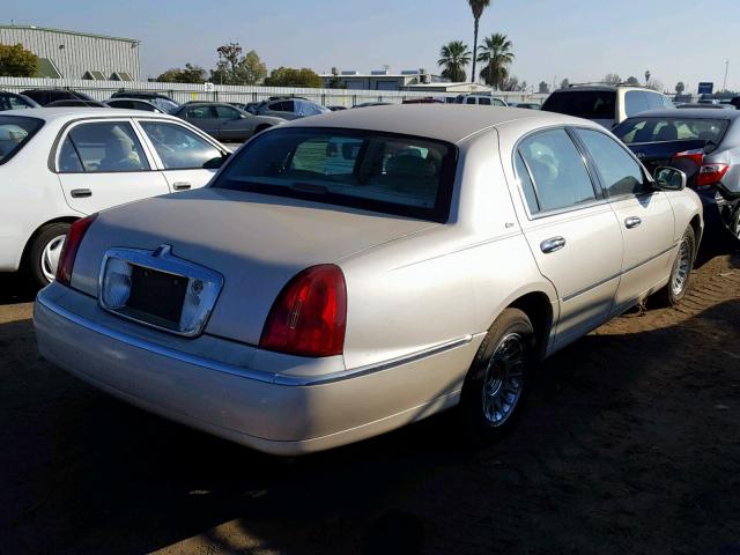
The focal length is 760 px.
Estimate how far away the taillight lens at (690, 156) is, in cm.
766.4
